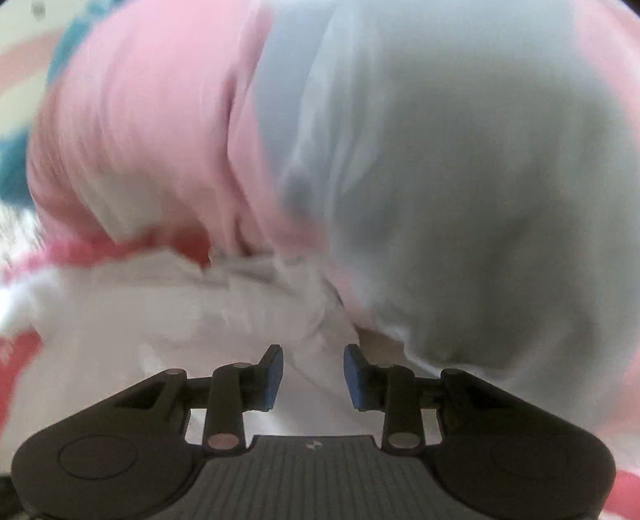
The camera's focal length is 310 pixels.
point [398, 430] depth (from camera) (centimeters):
5.9
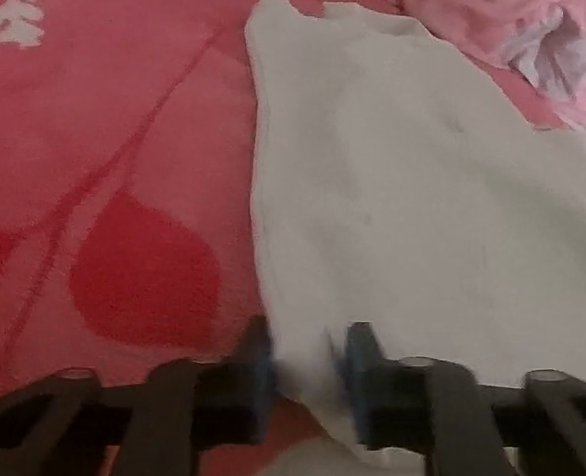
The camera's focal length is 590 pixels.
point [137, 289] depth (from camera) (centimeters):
15.7
